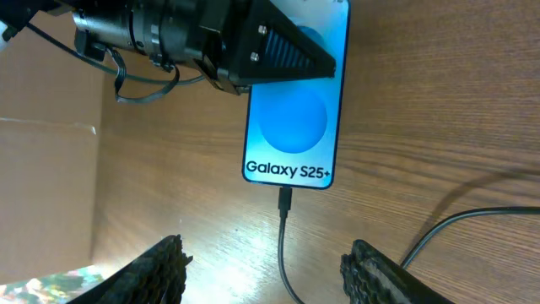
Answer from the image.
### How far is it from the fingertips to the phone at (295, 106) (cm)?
15.4

